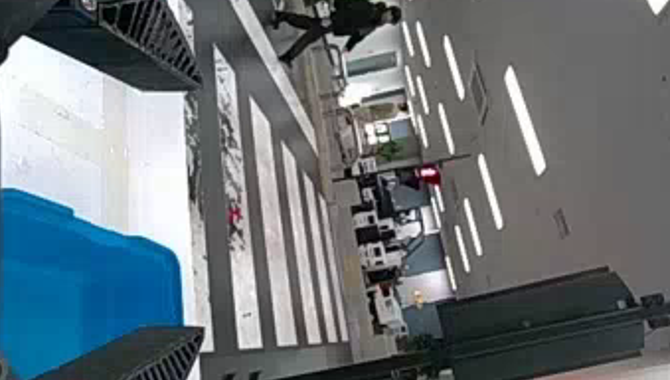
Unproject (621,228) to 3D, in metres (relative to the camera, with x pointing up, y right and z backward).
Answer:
(-0.289, 2.158, -3.091)

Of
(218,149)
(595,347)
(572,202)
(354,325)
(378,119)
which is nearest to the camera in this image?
(595,347)

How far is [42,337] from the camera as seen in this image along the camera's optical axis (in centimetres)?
40.0

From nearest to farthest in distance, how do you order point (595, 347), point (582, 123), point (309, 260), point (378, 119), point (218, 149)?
point (595, 347)
point (218, 149)
point (582, 123)
point (309, 260)
point (378, 119)

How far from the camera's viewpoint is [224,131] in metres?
3.169

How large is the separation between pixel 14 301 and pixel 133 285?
11.0 centimetres

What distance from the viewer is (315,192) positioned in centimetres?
625.2

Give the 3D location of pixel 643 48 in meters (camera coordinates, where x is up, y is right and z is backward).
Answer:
(0.855, 1.859, -2.501)

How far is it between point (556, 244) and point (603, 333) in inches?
126.83

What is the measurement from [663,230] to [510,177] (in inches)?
119.10

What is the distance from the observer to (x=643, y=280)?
2.905 metres

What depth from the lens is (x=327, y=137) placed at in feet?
24.864

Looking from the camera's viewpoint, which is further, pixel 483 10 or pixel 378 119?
pixel 378 119

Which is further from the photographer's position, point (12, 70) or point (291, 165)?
point (291, 165)

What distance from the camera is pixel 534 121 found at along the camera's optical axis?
4.443 m

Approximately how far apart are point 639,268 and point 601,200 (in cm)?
60.9

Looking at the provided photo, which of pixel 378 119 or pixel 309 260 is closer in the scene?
pixel 309 260

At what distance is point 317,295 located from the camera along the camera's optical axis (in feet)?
16.108

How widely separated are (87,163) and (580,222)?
416.0 cm

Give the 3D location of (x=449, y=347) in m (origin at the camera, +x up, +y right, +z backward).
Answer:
(-0.572, 0.417, -1.517)

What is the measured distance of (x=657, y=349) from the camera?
9.025 feet

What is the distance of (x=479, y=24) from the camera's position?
5.666 meters

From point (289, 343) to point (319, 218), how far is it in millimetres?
2752
